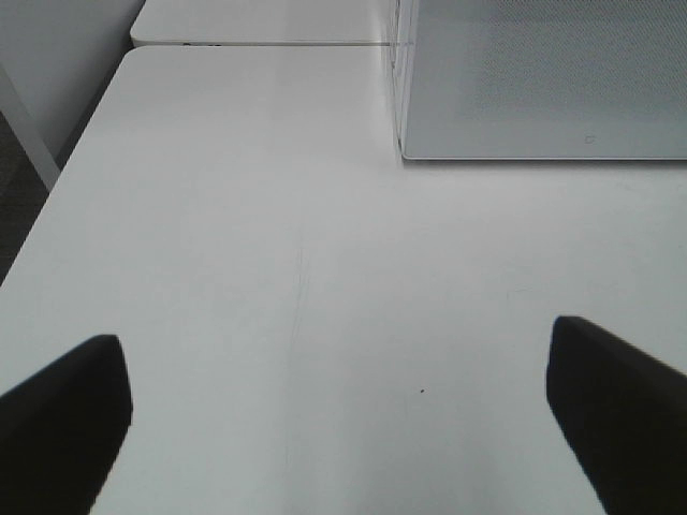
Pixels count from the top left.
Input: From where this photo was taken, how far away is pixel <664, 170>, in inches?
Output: 21.4 inches
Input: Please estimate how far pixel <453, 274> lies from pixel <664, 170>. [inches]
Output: 10.4 inches
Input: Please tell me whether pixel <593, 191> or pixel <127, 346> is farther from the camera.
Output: Pixel <593, 191>
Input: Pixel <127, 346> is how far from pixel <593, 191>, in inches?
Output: 17.7 inches
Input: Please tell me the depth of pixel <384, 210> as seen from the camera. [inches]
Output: 20.2 inches
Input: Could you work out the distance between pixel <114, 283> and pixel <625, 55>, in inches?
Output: 18.8 inches
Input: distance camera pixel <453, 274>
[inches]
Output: 18.2 inches
